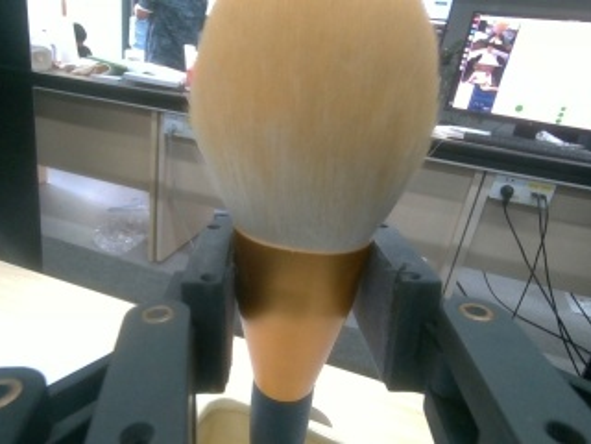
Find the distance between the monitor @ (560, 78) and the camera. Give it in centimeters. Round it. Number only.
Answer: 146
Tell me the distance between the monitor @ (560, 78) and the spot at pixel (6, 295). Give it in centimeters. Round it. Number only.
Answer: 171
How far does the spot at pixel (98, 250) sit from the spot at pixel (300, 259)? Give it in centimeters. Round it. Number only.
Answer: 205
The spot at pixel (300, 259) and the spot at pixel (98, 250): how much farther off is the second one? Give it in centimeters. Round it. Number only.
Answer: 180
Depth of the spot at pixel (28, 148) from the viewer? Give it in centimeters. Round it. Number only.
Answer: 113
what is distance of the spot at pixel (58, 419) to the camera
Give it in centimeters. Round it. Number only.
Answer: 6
